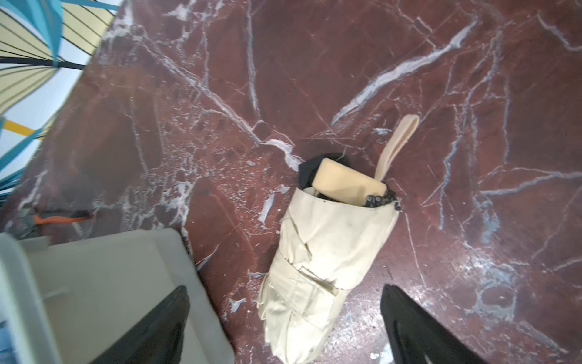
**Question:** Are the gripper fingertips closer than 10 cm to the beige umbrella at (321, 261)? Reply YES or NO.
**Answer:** YES.

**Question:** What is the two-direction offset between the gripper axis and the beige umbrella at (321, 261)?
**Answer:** 2.5 cm to the right, 3.1 cm down.

